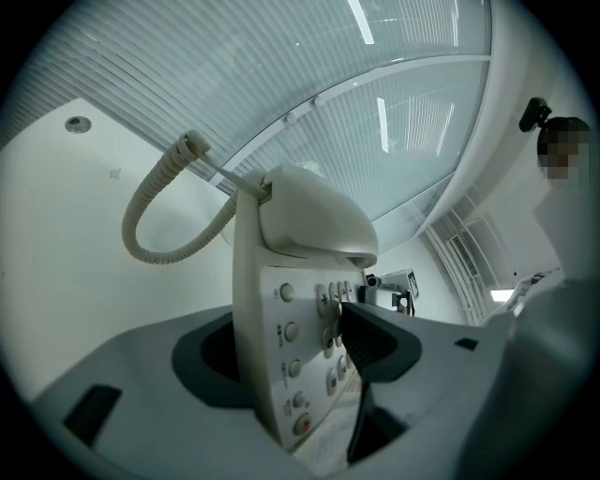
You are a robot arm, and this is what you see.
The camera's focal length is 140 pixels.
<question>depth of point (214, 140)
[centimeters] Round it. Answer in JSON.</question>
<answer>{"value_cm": 31}</answer>
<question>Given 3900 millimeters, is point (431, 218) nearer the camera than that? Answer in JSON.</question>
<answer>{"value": true}</answer>
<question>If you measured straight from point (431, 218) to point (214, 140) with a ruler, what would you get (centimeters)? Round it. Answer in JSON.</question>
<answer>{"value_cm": 317}</answer>
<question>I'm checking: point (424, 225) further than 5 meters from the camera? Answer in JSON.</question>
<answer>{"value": false}</answer>
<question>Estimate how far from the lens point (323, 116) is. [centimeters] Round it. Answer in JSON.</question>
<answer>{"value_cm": 36}</answer>
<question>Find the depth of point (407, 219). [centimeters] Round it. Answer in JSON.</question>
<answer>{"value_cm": 151}</answer>
